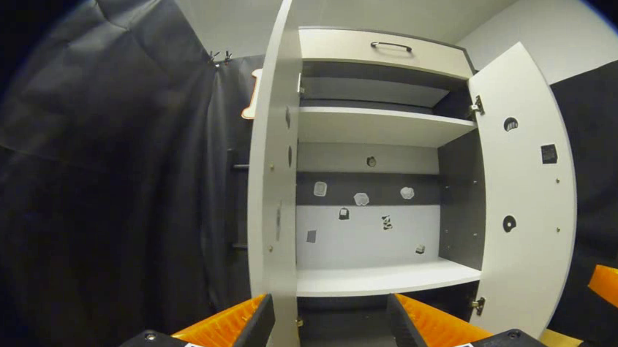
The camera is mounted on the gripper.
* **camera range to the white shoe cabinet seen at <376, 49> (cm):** 47.0
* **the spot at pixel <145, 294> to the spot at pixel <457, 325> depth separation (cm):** 45.8
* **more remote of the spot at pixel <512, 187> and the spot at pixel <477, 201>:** spot at pixel <477, 201>
